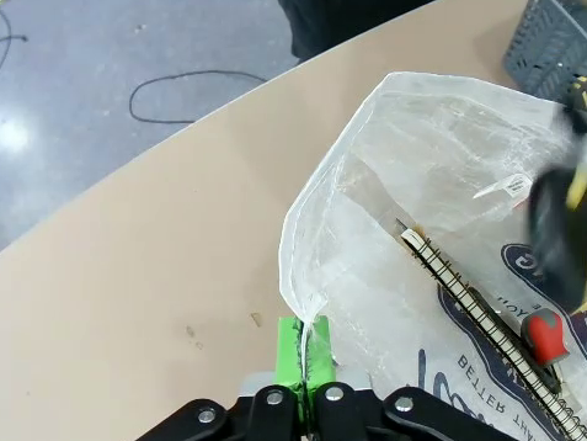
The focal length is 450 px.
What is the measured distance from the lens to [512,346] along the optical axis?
0.748 feet

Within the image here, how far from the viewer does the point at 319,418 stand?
96 millimetres

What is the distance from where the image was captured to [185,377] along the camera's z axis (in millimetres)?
362

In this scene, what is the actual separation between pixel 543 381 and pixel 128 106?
1.53 metres

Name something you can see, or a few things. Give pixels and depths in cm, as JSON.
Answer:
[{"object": "tan spiral notebook", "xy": [492, 339], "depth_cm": 23.1}]

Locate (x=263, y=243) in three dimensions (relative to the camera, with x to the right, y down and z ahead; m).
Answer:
(-0.026, 0.020, 0.385)

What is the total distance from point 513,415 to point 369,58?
34.6 centimetres

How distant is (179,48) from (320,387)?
1.61 m

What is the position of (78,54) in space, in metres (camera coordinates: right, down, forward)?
(-0.864, -0.655, 1.554)

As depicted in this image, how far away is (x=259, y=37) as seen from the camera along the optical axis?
1491 mm

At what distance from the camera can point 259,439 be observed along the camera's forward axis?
8.9cm

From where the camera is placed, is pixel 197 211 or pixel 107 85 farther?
pixel 107 85

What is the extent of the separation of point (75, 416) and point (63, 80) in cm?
154.6

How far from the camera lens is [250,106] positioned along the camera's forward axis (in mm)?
418

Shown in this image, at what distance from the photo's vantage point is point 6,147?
1.49 m

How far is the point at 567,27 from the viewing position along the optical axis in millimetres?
301

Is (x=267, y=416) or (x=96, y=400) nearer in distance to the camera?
(x=267, y=416)

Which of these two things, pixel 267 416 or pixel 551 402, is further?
pixel 551 402
